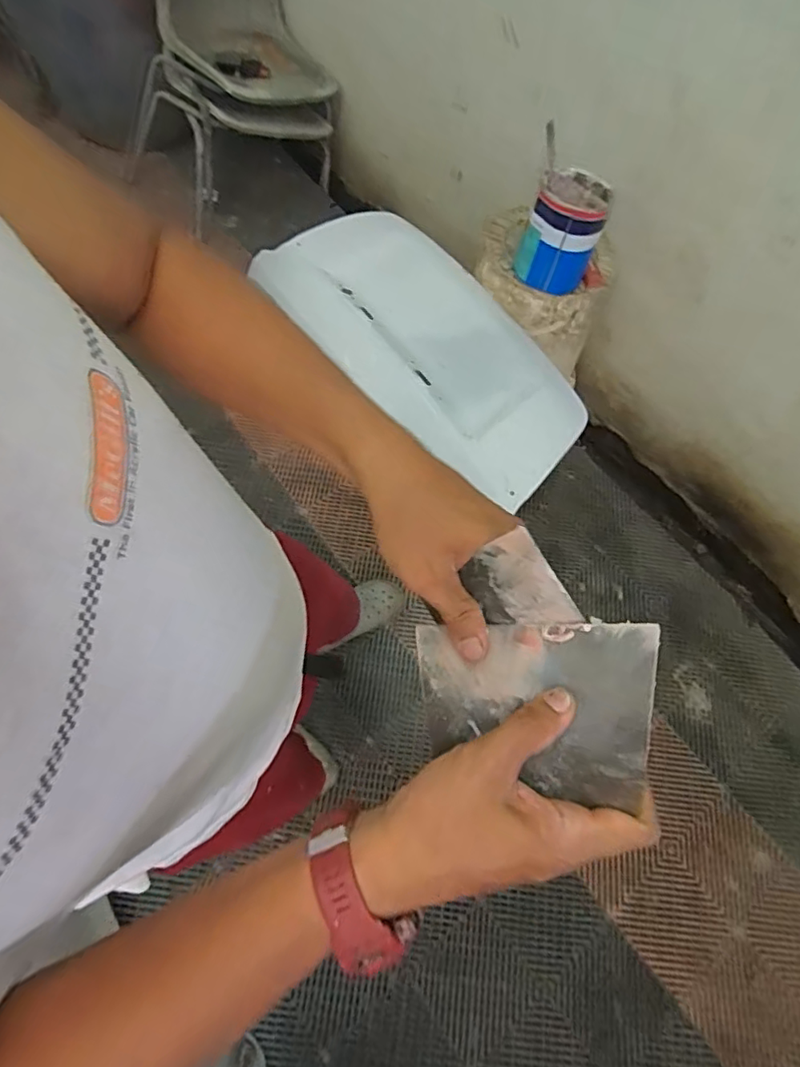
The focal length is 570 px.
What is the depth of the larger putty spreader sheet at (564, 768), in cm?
33.6
